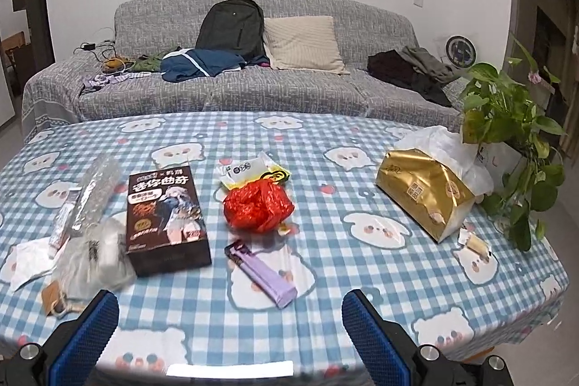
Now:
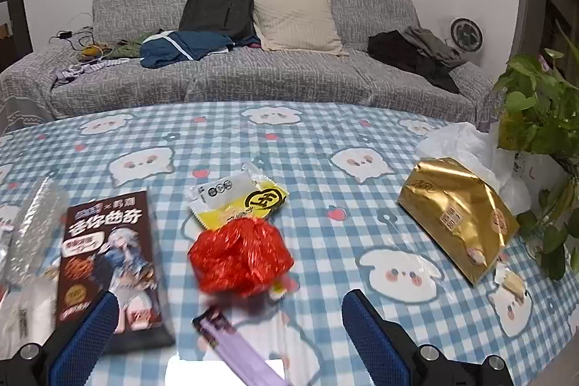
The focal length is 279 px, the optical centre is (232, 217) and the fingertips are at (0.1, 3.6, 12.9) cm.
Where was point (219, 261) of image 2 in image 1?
[244, 205]
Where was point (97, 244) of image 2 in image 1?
[157, 195]
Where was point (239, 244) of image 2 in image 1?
[258, 195]
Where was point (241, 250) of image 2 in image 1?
[260, 198]
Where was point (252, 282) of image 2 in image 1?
[267, 213]
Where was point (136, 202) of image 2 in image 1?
[183, 172]
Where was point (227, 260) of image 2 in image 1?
[250, 204]
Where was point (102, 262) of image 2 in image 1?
[162, 205]
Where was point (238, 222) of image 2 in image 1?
[257, 182]
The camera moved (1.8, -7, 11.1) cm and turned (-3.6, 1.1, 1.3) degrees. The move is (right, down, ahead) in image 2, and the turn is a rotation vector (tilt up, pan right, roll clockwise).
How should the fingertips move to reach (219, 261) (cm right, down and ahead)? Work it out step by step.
Match in image 1: (244, 205)
Lens distortion: small
With the camera's turn undone = (244, 205) rotated by (3.6, -1.1, -1.3) degrees = (238, 187)
Shift in y = 187 - 261 = -74 px
Pixels from centre = 187 - 217 = -30 px
Depth = (focal length * move down - pixels from centre * move ahead) / shift = (279 * (-7) - (-30) * 11.1) / (-74) = (-1953 - (-333)) / (-74) = -1620 / (-74) = 21.9 cm
Right of the camera = (x - centre x) * depth / focal length = (219 - 232) * 21.9 / 279 = -1.0 cm
Down from the camera = (y - centre y) * depth / focal length = (261 - 217) * 21.9 / 279 = 3.5 cm
Offset = (right, down, depth) - fingertips = (-1.0, 3.5, 21.9) - (0.1, 3.6, 12.9) = (-1.1, -0.1, 9.0) cm
If I closed now, would that point be between the fingertips? no
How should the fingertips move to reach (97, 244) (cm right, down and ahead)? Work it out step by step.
Match in image 1: (157, 195)
Lens distortion: large, but it mostly cancels out here
With the camera's turn undone = (157, 195) rotated by (3.6, -1.1, -1.3) degrees = (150, 179)
Shift in y = 179 - 244 = -65 px
Pixels from centre = 179 - 217 = -38 px
Depth = (focal length * move down - pixels from centre * move ahead) / shift = (279 * (-7) - (-38) * 11.1) / (-65) = (-1953 - (-421.8)) / (-65) = -1531.2 / (-65) = 23.6 cm
Right of the camera ≈ -12.6 cm
Down from the camera ≈ 2.5 cm
Offset = (right, down, depth) - fingertips = (-12.6, 2.5, 23.6) - (0.1, 3.6, 12.9) = (-12.7, -1.1, 10.7) cm
If I closed now, would that point be between the fingertips? no
